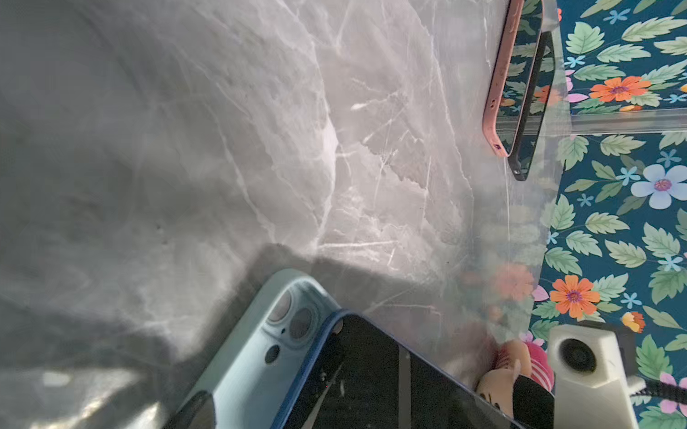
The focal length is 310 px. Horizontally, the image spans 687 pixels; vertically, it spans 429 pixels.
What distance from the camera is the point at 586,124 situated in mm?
741

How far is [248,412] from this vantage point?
9.9cm

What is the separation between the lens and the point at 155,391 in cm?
9.1

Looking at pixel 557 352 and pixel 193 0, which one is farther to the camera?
pixel 557 352

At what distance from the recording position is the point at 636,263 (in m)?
0.654

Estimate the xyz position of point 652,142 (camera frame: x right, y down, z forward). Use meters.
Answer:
(0.658, -0.140, 0.682)

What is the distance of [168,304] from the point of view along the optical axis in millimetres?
92

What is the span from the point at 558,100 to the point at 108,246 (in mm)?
672

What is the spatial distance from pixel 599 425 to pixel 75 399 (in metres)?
0.269

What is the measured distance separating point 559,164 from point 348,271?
701 millimetres

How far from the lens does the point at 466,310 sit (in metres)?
0.322

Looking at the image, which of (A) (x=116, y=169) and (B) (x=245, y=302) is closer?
(A) (x=116, y=169)

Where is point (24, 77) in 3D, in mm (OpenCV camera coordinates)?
(-69, -28, 66)

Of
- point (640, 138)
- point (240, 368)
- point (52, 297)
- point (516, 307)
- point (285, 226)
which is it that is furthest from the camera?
point (640, 138)

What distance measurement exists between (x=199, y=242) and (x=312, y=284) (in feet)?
0.155

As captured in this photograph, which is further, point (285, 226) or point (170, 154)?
point (285, 226)

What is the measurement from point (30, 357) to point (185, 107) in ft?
0.236

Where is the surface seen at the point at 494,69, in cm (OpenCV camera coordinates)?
(13.4, -12.0, 28.5)

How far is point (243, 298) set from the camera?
0.113m

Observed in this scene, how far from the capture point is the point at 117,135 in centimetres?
7.9

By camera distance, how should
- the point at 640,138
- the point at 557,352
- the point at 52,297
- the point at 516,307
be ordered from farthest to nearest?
the point at 640,138 → the point at 516,307 → the point at 557,352 → the point at 52,297

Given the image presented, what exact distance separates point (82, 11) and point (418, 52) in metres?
0.162

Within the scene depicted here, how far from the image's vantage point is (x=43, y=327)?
70mm
